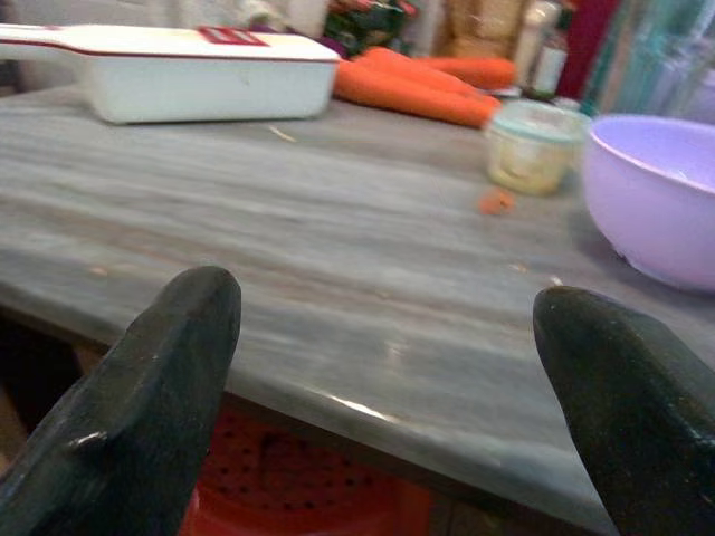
closest to cam between the small lidded tub at (535, 146) and the spot at pixel (269, 249)? Answer: It's the spot at pixel (269, 249).
Quick one: depth of the spot at pixel (442, 42)? Answer: Close to 64.6 centimeters.
Is the camera more than 50 centimeters away from the spot at pixel (99, 241)? Answer: no
Which of these two is further from the camera: the spot at pixel (172, 455), the spot at pixel (520, 19)? Answer: The spot at pixel (520, 19) lies farther out.
